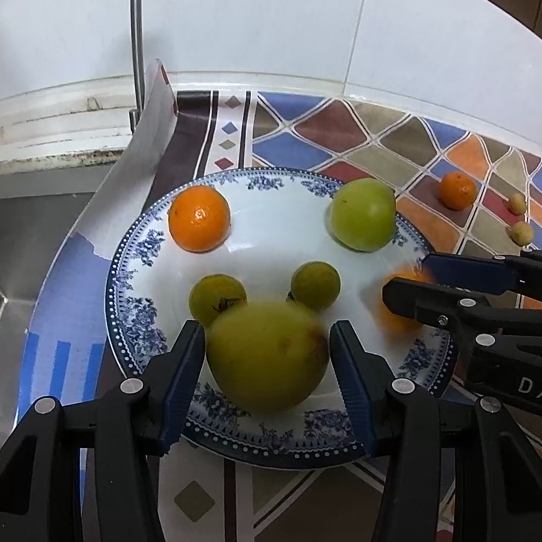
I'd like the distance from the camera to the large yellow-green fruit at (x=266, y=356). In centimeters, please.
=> 10.3 centimeters
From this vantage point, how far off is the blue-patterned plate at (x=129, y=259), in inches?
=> 6.9 inches
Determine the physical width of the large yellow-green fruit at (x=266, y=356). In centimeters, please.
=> 4.7 centimeters
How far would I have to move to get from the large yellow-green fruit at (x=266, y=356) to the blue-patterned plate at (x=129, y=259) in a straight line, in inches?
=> 4.5 inches
